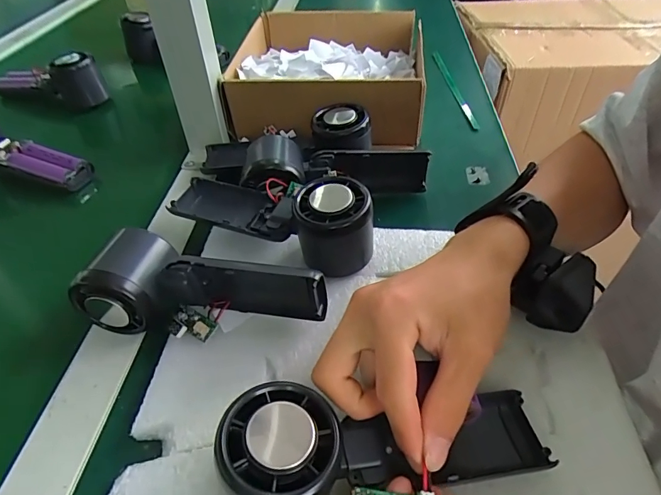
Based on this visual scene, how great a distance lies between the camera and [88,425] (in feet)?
0.853

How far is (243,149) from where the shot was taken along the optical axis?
0.429 m

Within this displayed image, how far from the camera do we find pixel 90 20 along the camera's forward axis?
0.971 metres

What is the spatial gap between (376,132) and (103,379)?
12.71 inches

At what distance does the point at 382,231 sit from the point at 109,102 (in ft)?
1.414

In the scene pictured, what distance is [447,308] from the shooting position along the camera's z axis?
0.208 meters

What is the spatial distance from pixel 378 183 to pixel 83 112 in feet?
1.387

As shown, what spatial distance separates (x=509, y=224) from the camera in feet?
0.859

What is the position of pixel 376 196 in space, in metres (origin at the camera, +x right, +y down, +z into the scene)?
(0.041, -0.046, 0.394)

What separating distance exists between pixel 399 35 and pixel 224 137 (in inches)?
10.53

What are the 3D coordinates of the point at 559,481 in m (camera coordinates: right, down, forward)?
(0.118, 0.121, 0.224)

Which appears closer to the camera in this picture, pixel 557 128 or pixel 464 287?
pixel 464 287

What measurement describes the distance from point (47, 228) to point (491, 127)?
0.662 meters

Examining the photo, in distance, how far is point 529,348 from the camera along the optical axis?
27.8 centimetres

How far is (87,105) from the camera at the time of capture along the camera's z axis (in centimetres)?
55.8

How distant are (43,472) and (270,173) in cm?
24.2

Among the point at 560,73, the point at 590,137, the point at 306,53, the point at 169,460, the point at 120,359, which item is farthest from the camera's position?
the point at 560,73

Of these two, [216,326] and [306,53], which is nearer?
[216,326]

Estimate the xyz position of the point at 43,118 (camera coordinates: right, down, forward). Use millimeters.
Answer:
(-390, -175, 588)

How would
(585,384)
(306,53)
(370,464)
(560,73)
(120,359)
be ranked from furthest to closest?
(560,73)
(306,53)
(120,359)
(585,384)
(370,464)

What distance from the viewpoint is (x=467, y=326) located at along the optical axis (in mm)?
207

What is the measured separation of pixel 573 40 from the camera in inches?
35.05

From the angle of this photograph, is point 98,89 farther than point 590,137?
Yes
